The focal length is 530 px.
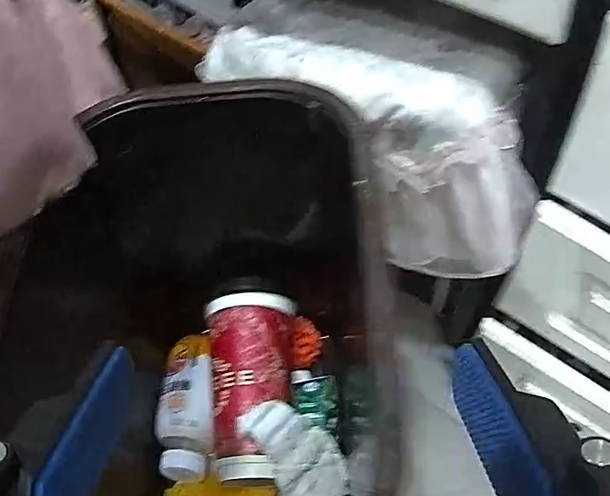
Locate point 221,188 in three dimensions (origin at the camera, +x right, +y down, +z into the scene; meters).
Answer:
(-0.064, -0.046, 0.398)

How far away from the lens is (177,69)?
68.3 cm

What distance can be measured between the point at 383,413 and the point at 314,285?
27.9 cm

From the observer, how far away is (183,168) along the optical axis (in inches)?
14.96

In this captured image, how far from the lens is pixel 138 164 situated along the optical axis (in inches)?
14.48

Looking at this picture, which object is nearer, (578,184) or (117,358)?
(117,358)

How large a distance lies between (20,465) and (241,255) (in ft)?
1.313

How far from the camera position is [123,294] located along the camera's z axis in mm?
423

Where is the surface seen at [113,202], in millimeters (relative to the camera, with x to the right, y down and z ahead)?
(-146, -33, 381)

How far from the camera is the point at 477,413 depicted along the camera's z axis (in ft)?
0.337

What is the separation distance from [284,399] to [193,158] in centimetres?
21.3

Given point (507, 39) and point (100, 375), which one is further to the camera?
point (507, 39)

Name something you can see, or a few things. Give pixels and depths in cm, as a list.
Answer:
- small bottle [183,405]: 45.0 cm
- dark bin [199,140]: 36.2 cm
- brown trash bin [335,140]: 31.9 cm
- red canister [246,380]: 43.1 cm

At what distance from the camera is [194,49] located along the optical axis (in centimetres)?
60.5

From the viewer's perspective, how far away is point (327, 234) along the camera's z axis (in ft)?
1.342

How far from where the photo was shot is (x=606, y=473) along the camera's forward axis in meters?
0.068

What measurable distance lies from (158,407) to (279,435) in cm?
13.7
